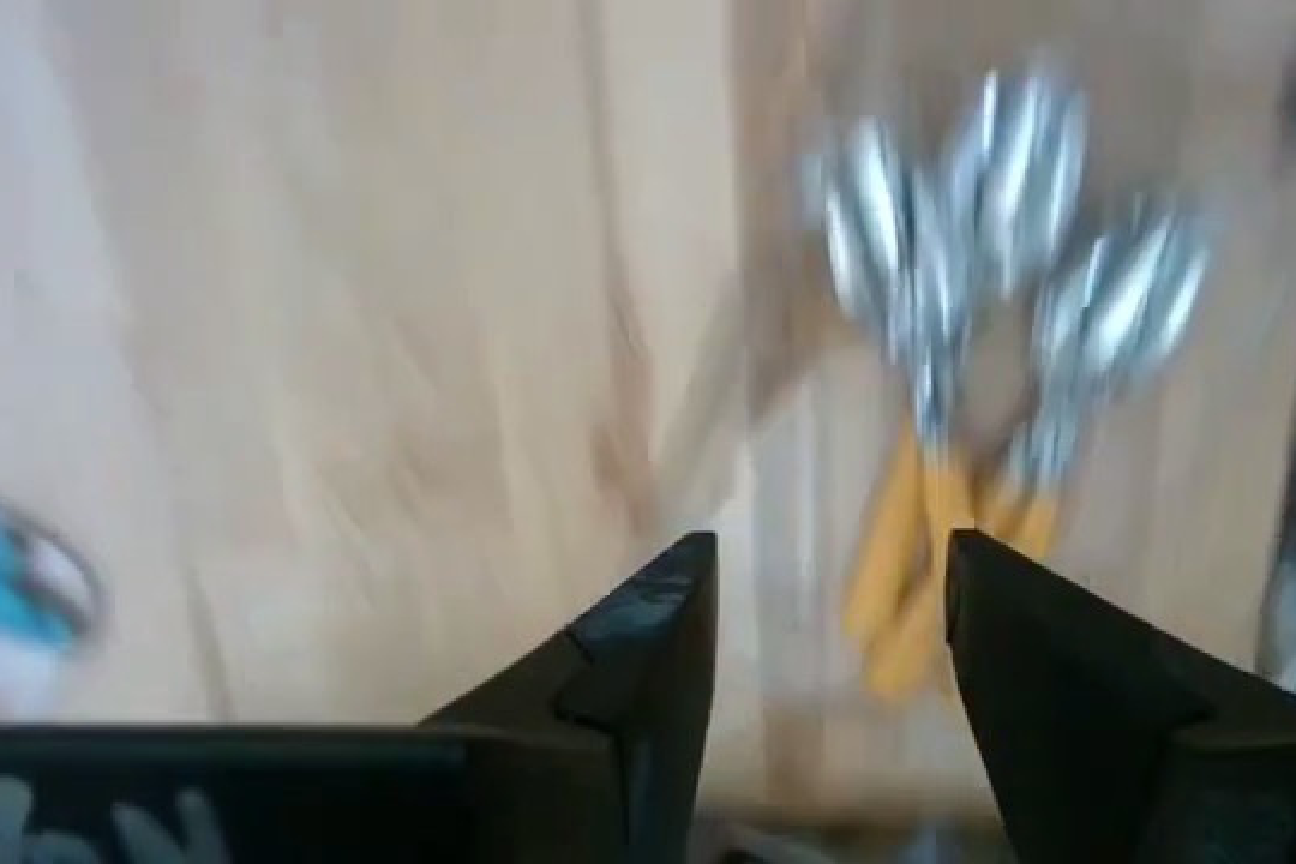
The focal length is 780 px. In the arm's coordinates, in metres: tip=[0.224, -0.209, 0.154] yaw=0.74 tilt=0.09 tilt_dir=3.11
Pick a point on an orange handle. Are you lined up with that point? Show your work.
Orange handle: pixel (891, 541)
Going straight down, the gripper lands at: (812, 358)
Offset right in the picture ≈ 0.030 m
Offset up in the picture ≈ -0.065 m
Picture right, in the arm's axes = (cos(yaw), sin(yaw)) = (cos(0.74), sin(0.74)) = (0.738, 0.674)
Picture up, in the arm's axes = (-sin(yaw), cos(yaw)) = (-0.674, 0.738)
Move = offset right * picture right + offset up * picture up = 0.030 * (0.738, 0.674) + (-0.065) * (-0.674, 0.738) = (0.066, -0.028) m
Goal = tip + move = (0.224, -0.209) + (0.066, -0.028) = (0.290, -0.237) m
Distance to move = sqrt(0.066^2 + (-0.028)^2) = 0.072 m
Lined up (within 0.02 m)? 0.072 >= 0.02, so no
